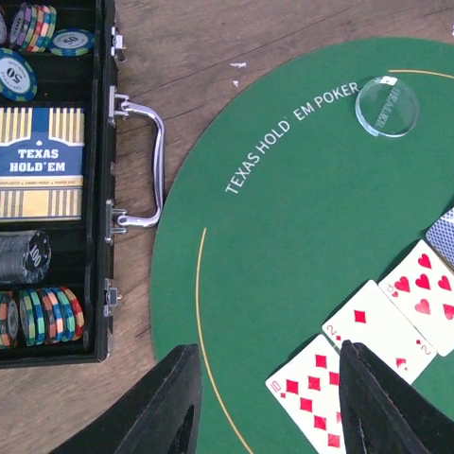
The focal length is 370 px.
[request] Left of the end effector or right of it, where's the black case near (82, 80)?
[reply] left
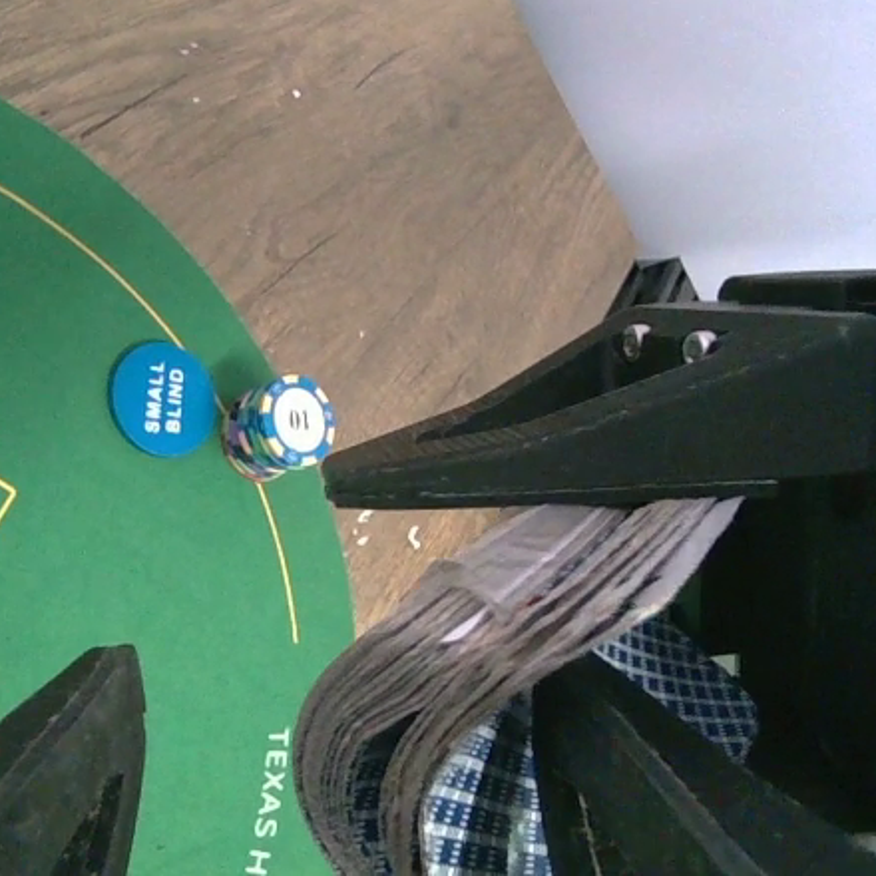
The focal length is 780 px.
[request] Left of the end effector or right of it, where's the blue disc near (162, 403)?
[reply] left
